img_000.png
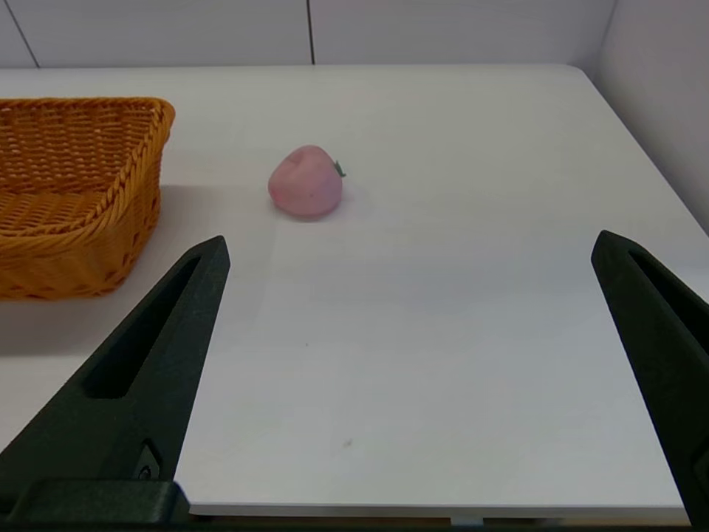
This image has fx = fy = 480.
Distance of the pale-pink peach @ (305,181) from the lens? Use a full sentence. The distance from the camera to the pale-pink peach @ (305,181) is 16.1 in.
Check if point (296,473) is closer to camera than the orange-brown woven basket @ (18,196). Yep
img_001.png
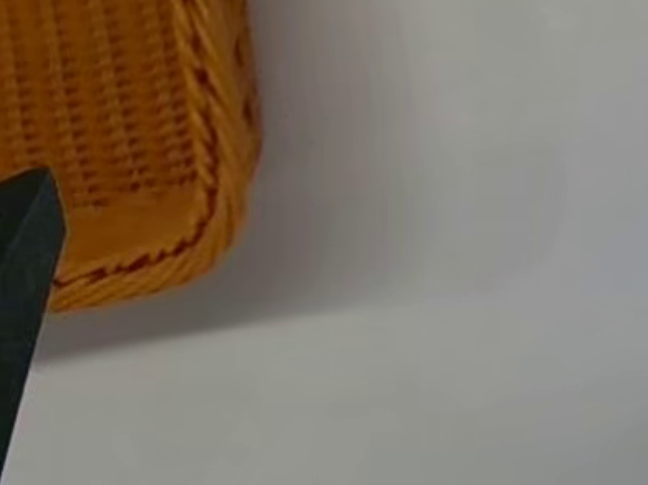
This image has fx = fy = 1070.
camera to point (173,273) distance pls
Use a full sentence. Measured from the camera, point (173,273) is 13.9 in away.
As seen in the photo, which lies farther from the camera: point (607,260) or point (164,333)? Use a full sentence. Of point (607,260) and point (164,333), the more remote from the camera is point (164,333).
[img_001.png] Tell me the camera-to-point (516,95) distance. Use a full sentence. The depth of point (516,95) is 15.4 in.
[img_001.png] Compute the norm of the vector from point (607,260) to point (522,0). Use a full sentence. Point (607,260) and point (522,0) sit about 3.9 in from each other.
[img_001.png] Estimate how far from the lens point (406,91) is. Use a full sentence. The distance from the camera to point (406,91) is 16.0 in.
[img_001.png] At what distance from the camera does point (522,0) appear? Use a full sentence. The estimated depth of point (522,0) from the camera is 15.3 in.
